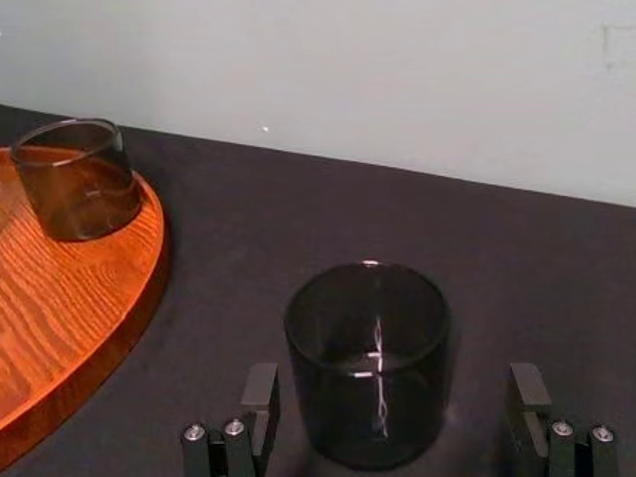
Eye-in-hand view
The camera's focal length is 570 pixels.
1. camera to the spot at (215, 363) distance pls
Report lengths in millimeters.
The spot at (215, 363) sits about 291mm away.
2. Let me know the depth of the spot at (404, 33). Report lengths in millimeters.
Looks like 383mm.
3. Of the spot at (566, 460) and the tray near (25, 317), which one is farther from the camera?
Looks like the tray near (25, 317).
4. How far into the scene is the spot at (39, 221), counting from the camera (millimeters)?
Its depth is about 388mm.
